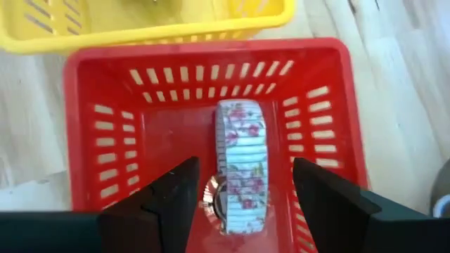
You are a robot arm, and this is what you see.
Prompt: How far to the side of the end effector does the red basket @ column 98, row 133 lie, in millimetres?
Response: 62 millimetres left, roughly.

